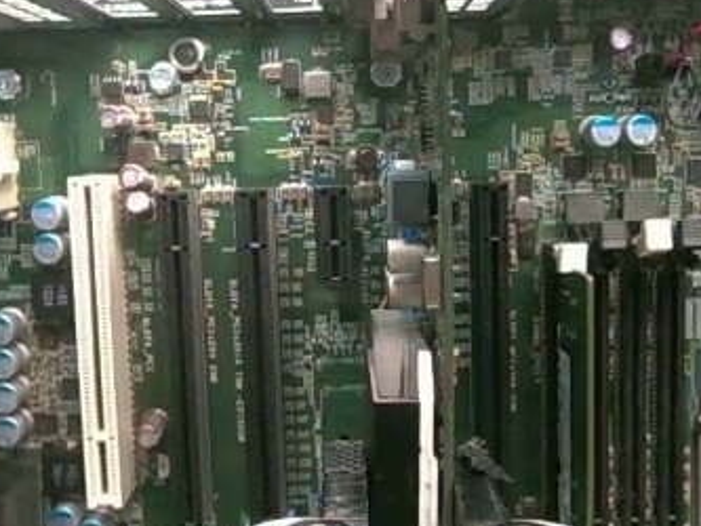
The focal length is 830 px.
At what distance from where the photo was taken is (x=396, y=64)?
21.4cm

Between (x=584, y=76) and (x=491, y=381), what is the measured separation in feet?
0.28

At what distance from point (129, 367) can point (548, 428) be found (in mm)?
114

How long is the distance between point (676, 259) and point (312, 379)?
10.1 centimetres

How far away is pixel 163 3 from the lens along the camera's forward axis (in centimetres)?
19.2

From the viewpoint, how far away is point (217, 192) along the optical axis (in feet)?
0.72

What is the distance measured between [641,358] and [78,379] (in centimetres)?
15.2

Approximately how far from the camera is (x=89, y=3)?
0.19m

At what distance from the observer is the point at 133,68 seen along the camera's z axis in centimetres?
21.6

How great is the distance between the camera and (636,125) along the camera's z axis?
0.21 metres

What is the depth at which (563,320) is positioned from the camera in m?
0.21

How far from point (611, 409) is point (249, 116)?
125mm

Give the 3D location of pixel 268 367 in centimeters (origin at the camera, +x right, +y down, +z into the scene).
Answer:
(-2.2, 2.8, 22.6)

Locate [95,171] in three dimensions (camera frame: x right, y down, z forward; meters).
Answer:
(-0.067, -0.024, 0.220)

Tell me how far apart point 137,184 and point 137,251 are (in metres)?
0.02

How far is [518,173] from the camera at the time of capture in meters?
0.22

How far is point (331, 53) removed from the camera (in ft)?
0.71

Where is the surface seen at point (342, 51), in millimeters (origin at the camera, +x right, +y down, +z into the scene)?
(-2, -56, 215)
